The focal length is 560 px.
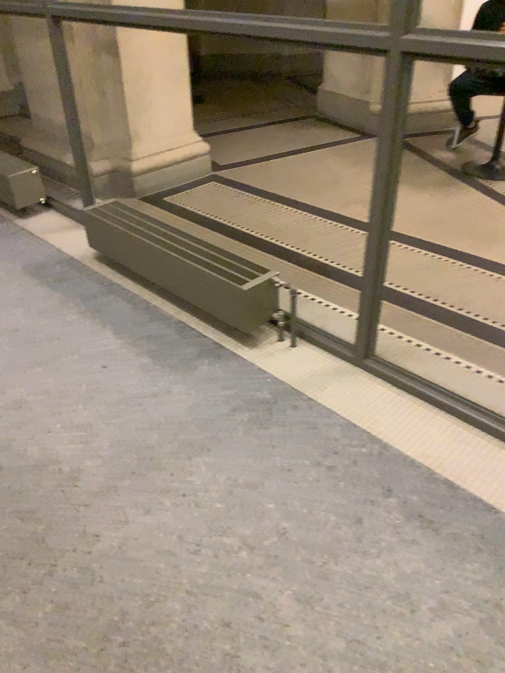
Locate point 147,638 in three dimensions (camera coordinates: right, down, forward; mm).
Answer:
(-248, 738, 1329)

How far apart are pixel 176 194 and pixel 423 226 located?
165cm

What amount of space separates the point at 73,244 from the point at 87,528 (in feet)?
6.49

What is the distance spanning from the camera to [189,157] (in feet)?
13.5

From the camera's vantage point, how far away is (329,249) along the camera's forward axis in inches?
122

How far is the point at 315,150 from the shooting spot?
470 centimetres

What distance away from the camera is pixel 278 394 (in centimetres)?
206

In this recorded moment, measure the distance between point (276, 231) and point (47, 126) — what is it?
2.22 m

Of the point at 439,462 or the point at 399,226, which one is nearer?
the point at 439,462

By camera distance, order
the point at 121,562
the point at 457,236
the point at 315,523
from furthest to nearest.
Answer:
1. the point at 457,236
2. the point at 315,523
3. the point at 121,562

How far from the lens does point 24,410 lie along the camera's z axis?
2.01 meters

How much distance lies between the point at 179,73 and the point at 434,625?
3.53 m

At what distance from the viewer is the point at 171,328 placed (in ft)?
8.01

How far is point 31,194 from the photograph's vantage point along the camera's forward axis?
3473 millimetres

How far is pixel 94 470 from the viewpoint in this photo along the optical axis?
1.77 meters

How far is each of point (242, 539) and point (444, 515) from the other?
0.59 meters

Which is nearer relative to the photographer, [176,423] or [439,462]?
[439,462]

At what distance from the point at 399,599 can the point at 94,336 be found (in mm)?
1588

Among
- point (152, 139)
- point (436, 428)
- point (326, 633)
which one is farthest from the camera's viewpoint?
point (152, 139)

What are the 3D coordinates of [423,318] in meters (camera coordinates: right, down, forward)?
(0.76, -0.05, 2.46)

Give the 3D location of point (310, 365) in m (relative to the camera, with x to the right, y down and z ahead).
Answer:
(0.23, 0.14, 2.21)

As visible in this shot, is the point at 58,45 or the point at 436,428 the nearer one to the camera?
the point at 436,428

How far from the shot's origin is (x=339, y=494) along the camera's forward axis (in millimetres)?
1680
